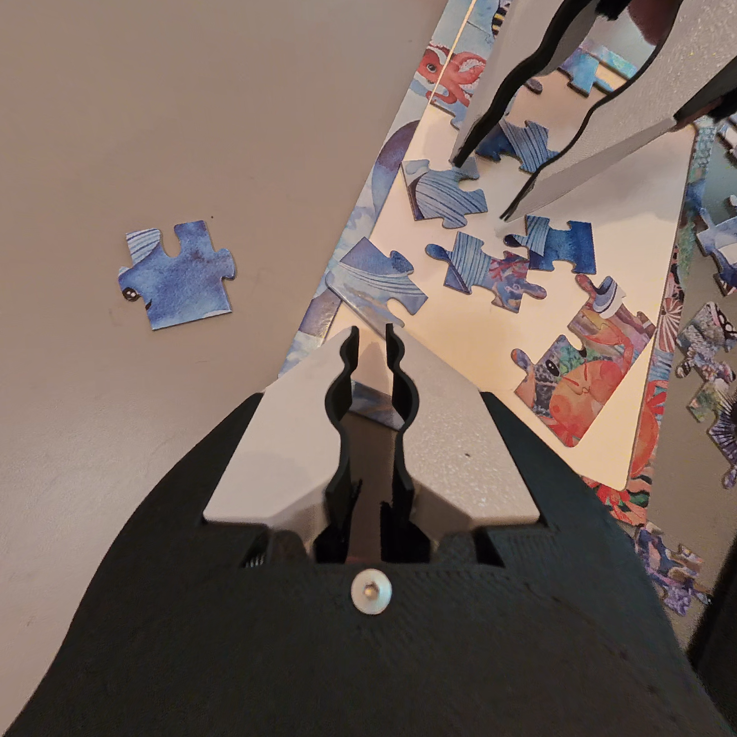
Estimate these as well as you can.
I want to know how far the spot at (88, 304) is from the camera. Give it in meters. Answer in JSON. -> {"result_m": 0.143}
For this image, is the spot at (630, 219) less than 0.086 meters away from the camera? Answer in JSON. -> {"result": false}
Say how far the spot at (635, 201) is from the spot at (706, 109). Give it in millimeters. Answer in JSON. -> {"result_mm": 103}
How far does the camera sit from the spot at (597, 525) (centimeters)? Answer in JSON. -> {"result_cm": 6.1}
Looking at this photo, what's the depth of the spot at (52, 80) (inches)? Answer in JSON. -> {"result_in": 6.0}
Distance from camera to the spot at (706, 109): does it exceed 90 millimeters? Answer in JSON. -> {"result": true}
